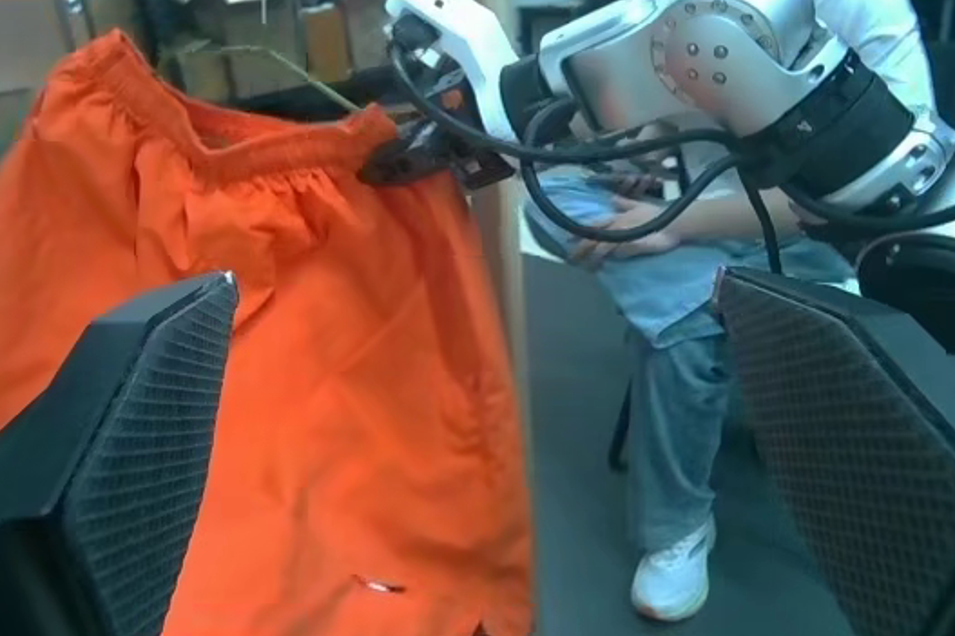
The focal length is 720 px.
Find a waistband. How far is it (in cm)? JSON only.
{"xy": [265, 145], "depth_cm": 41.2}
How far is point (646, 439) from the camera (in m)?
1.054
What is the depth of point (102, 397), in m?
0.068
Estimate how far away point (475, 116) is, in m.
0.374
